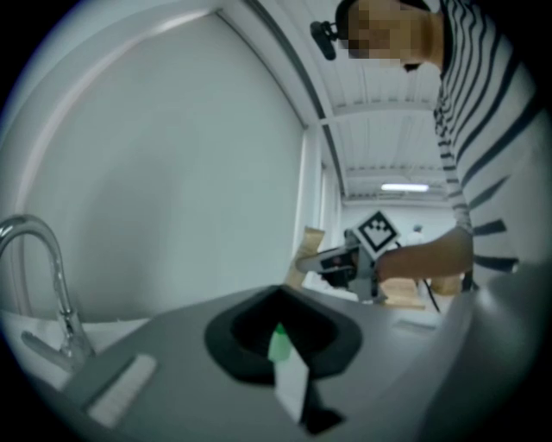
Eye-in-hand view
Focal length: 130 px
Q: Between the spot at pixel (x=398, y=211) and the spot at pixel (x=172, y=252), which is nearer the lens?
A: the spot at pixel (x=172, y=252)
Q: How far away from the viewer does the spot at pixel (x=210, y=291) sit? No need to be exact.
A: 50 centimetres
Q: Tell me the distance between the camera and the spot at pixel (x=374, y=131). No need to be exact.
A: 152 centimetres
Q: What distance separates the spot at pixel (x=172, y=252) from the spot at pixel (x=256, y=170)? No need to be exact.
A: 61 centimetres
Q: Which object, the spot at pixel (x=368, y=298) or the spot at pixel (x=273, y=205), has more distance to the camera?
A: the spot at pixel (x=273, y=205)
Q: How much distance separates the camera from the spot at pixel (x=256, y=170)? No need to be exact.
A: 75 centimetres
